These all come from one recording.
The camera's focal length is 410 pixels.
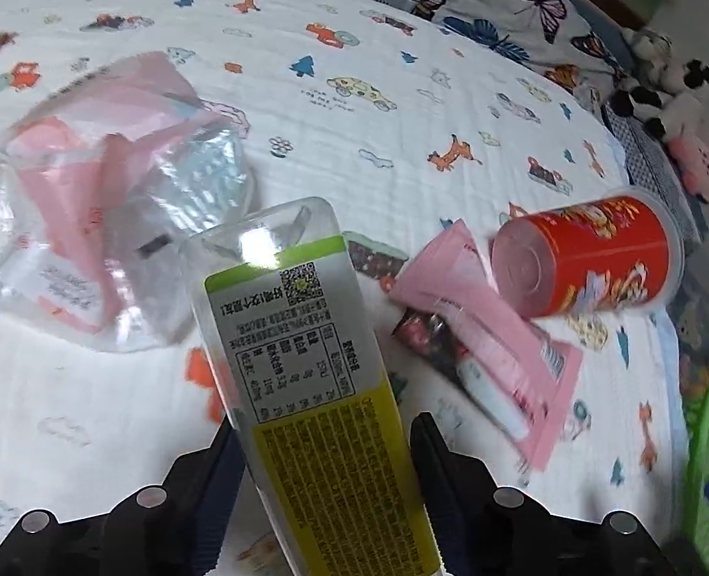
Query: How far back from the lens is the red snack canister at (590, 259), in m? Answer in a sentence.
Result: The camera is separated from the red snack canister at (590, 259) by 0.189 m.
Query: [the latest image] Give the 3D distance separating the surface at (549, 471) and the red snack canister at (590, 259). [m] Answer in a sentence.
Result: The estimated distance from the red snack canister at (590, 259) to the surface at (549, 471) is 0.118 m.
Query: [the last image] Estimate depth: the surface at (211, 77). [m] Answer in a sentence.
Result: The surface at (211, 77) lies at roughly 0.230 m from the camera.
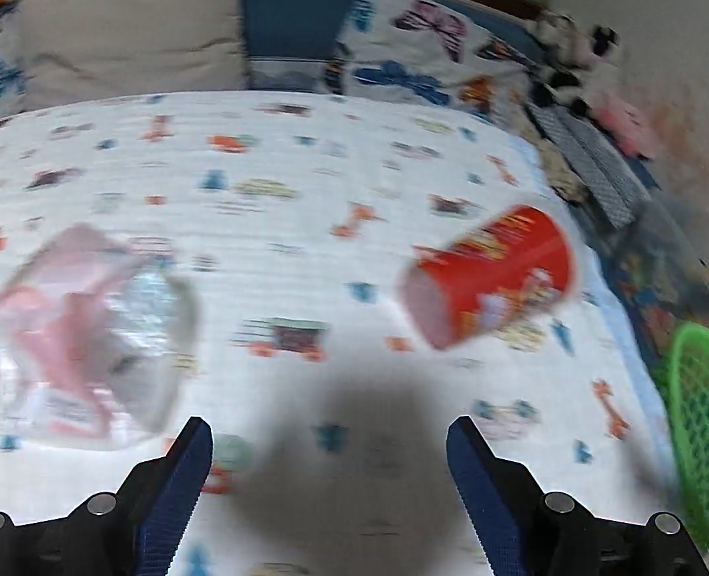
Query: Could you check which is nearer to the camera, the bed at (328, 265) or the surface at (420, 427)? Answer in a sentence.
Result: Checking the bed at (328, 265) against the surface at (420, 427), the one with less depth is the surface at (420, 427).
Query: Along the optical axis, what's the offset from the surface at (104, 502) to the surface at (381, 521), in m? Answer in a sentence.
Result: Behind the surface at (104, 502), at a greater camera distance, sits the surface at (381, 521), by 0.127 m.
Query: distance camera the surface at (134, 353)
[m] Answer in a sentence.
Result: The camera is separated from the surface at (134, 353) by 0.192 m.
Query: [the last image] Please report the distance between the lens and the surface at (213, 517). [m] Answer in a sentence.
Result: The depth of the surface at (213, 517) is 0.173 m.
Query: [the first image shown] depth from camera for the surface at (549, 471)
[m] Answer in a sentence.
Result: The scene depth at the surface at (549, 471) is 0.195 m.
